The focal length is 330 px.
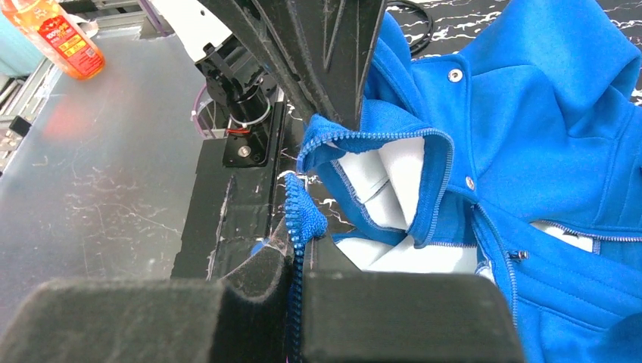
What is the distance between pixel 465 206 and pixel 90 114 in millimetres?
663

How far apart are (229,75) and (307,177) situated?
0.167m

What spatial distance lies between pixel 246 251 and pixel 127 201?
218 mm

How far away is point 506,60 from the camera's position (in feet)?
1.115

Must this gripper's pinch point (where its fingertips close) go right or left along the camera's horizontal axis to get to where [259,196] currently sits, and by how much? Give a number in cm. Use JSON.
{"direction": "left", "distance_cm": 8.0}

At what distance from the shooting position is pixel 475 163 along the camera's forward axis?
326 millimetres

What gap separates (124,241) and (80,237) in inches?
3.05

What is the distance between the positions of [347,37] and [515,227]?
0.264m

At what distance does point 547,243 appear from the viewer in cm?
30.8

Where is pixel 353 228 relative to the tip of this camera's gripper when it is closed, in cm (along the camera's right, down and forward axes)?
(4.8, 3.8, 26.7)

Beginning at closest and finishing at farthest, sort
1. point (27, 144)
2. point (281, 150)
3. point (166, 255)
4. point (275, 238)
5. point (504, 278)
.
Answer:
point (275, 238) < point (504, 278) < point (166, 255) < point (281, 150) < point (27, 144)

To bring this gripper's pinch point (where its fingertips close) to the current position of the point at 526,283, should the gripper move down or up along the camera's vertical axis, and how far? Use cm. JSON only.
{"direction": "down", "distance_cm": 7.5}

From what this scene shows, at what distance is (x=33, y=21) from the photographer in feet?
1.811

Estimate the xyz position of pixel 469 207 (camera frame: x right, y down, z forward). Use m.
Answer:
(0.146, 0.023, 0.322)

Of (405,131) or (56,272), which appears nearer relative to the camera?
(405,131)

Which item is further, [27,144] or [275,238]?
[27,144]

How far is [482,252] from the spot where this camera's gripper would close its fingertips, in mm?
219

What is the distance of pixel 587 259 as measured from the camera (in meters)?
0.300

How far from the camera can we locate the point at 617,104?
1.144ft

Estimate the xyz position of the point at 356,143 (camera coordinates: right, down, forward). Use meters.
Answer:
(0.016, -0.019, 0.149)

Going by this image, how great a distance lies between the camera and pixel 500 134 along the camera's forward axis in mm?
321

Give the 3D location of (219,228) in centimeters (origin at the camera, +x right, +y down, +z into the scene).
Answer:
(-13.8, 6.0, 44.6)

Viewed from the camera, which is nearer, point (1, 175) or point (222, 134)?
point (222, 134)

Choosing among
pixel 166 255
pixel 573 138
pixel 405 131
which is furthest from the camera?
pixel 166 255

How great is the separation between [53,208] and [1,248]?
8.7 cm

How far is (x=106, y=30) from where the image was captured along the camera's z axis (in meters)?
0.746

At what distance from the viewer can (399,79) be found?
0.609 ft
